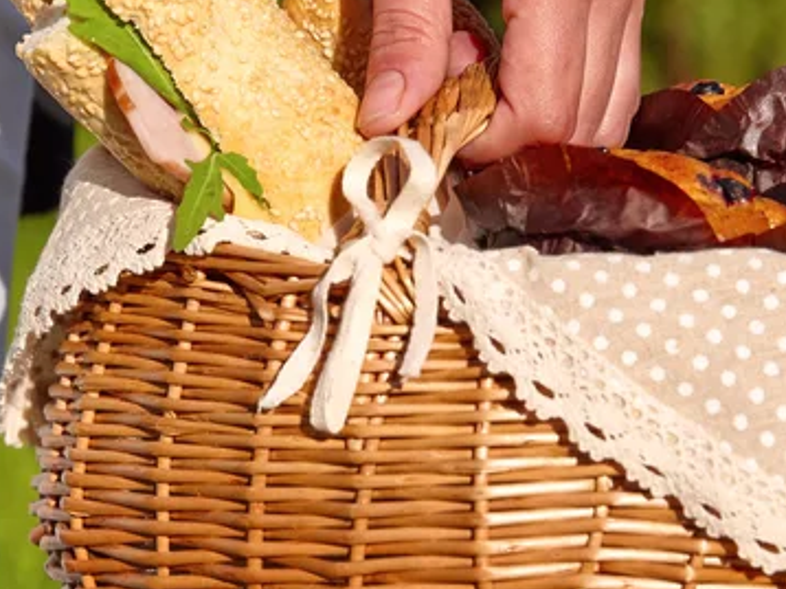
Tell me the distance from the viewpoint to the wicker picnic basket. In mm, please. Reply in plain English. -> Roughly 767 millimetres from the viewpoint.
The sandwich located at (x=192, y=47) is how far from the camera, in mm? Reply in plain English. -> I'd say 805 millimetres.
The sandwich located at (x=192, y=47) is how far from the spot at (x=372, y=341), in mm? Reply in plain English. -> Around 110 millimetres.
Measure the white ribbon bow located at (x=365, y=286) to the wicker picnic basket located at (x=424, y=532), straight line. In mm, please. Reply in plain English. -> About 73 millimetres, straight-line.
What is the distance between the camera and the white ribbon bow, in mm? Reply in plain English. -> That's 761 millimetres.
